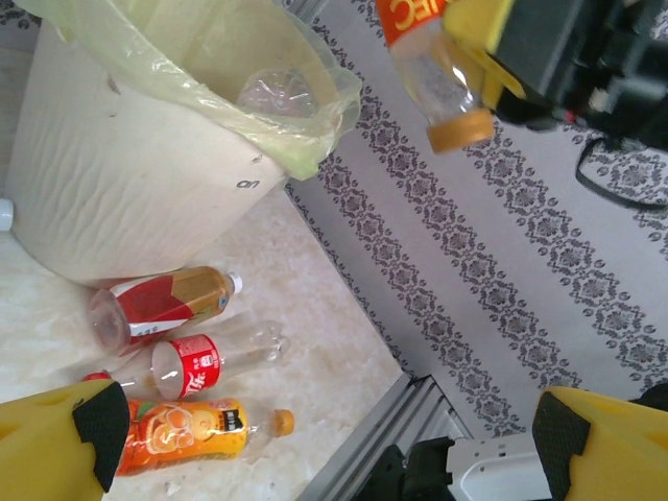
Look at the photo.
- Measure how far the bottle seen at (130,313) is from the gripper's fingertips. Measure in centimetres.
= 36.4
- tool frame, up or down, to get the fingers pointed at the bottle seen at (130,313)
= down
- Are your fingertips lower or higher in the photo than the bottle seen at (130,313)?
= lower
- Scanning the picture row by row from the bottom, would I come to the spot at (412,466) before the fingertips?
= yes
